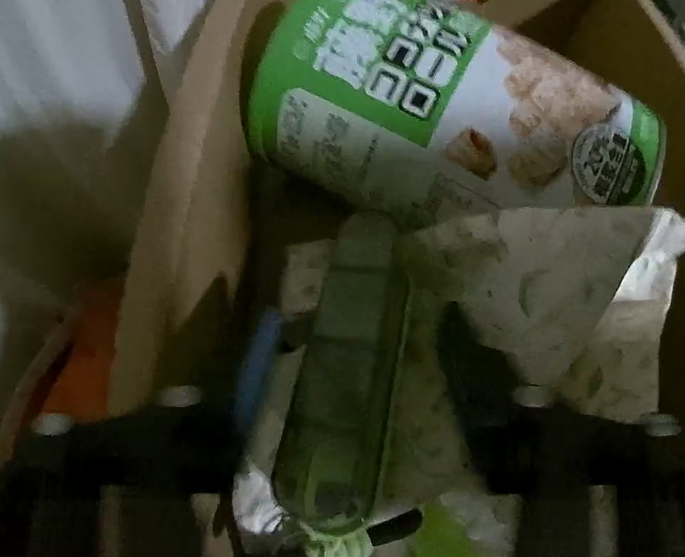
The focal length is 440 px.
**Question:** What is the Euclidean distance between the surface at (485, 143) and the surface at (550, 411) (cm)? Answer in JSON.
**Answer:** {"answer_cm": 8.5}

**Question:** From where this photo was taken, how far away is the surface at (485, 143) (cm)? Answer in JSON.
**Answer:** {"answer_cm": 12.7}

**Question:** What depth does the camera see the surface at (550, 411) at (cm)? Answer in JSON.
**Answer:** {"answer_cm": 7.6}

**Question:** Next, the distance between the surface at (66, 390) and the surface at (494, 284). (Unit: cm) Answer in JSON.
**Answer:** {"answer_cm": 32.2}

